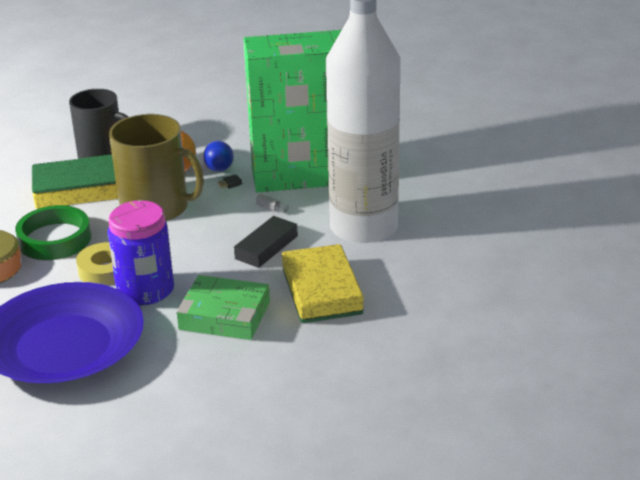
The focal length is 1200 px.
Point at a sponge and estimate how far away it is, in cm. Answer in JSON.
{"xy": [322, 283], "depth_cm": 139.5}
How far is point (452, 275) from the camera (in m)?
1.448
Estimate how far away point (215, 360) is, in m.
1.323
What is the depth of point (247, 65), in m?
1.525
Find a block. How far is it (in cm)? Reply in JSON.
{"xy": [265, 241], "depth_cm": 148.4}
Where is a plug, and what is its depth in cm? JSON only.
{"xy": [230, 181], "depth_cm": 162.7}
